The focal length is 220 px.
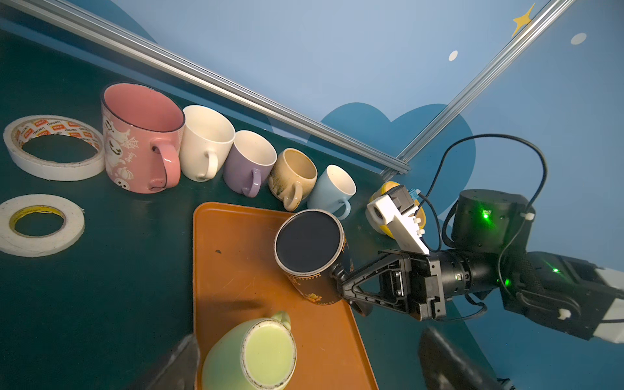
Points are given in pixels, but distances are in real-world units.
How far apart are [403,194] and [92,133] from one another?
0.43m

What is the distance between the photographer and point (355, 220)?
1.977 ft

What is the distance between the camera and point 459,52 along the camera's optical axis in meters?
0.61

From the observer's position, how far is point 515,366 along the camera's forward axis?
0.56m

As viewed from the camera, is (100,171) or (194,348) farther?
(100,171)

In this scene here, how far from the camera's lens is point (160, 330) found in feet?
0.82

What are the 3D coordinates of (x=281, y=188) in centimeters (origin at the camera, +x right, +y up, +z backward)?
(-5.3, 4.2, -44.2)

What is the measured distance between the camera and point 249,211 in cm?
40.5

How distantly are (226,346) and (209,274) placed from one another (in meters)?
0.12

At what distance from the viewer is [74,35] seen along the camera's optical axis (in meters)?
0.37

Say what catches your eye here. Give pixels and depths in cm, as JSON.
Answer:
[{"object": "pale green mug", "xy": [250, 354], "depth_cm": 19.3}, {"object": "orange tray", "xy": [236, 269], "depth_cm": 33.6}, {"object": "black mug", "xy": [310, 250], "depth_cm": 28.1}]

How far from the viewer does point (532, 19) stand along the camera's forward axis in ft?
1.92

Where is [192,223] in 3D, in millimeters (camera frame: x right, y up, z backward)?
(-176, -17, -335)

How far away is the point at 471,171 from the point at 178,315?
0.82 metres

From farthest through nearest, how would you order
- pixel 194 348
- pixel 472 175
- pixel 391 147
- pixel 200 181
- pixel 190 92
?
pixel 391 147 → pixel 472 175 → pixel 190 92 → pixel 200 181 → pixel 194 348

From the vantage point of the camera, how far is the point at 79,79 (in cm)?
36.4

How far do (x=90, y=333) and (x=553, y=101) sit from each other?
99.2 centimetres

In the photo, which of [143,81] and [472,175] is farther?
[472,175]
